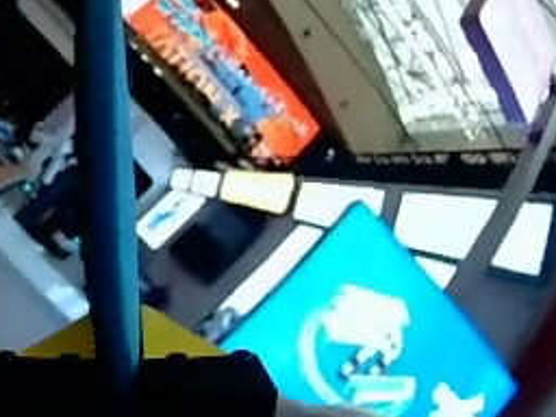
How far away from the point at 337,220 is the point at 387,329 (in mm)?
393

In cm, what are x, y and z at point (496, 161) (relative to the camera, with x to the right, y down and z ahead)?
(241.2, -38.3, 458.8)

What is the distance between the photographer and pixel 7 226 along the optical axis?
2177 mm

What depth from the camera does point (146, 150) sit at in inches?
248.72

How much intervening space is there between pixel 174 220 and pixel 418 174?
10.530ft

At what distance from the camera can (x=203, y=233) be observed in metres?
5.881

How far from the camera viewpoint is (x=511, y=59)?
189.6 centimetres

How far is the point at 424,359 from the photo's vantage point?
4.739 feet

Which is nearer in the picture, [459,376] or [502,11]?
[459,376]

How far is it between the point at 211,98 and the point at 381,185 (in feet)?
9.541

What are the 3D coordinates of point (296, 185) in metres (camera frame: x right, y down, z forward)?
(0.228, -0.271, 5.647)

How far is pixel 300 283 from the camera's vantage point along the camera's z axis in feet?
4.567

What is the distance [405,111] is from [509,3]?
4.320 metres

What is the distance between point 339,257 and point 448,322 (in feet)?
1.558

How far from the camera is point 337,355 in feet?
4.574

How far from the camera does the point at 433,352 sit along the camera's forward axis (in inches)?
57.15

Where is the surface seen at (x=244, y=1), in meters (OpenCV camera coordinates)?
(-0.354, -2.821, 5.885)

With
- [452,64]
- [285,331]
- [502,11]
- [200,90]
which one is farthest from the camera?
[200,90]

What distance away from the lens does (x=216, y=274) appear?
5.508 meters

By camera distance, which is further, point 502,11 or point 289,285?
point 502,11

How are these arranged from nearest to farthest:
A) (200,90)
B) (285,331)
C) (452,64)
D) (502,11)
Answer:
(285,331) < (502,11) < (452,64) < (200,90)

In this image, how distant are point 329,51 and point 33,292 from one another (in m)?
5.032

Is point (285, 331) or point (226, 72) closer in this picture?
point (285, 331)
